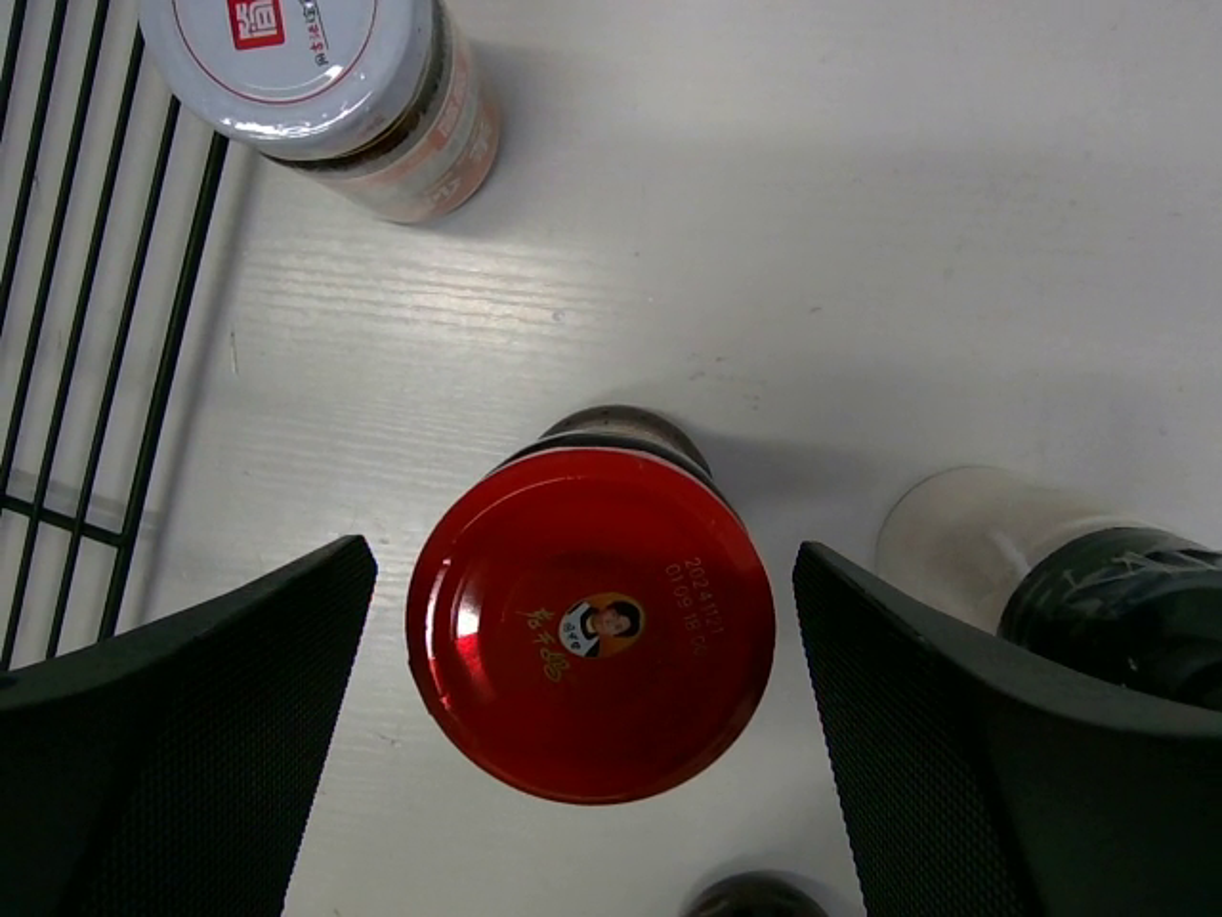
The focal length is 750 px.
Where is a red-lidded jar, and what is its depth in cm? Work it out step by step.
Pixel: (592, 621)
Endpoints: (486, 476), (702, 768)
Span in pixels = sqrt((702 - 486)^2 + (768 - 476)^2) = 363 px
Real span: about 6.4 cm
Distance from the camera = focal length * real span / span in pixels = 750 * 6.4 / 363 = 13.2 cm
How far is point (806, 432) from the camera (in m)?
0.254
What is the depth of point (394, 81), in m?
0.160
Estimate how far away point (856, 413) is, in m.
0.252
